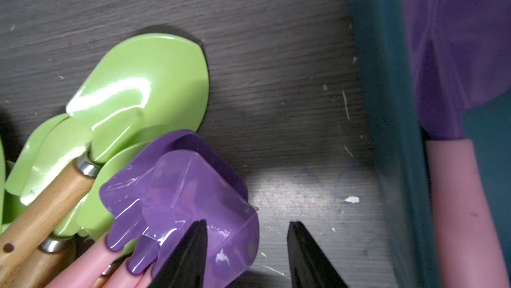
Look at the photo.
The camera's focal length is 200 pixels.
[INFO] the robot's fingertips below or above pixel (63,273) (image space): above
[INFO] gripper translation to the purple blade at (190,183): 0.03 m to the left, 0.01 m up, 0.02 m forward
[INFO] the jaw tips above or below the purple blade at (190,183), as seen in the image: below
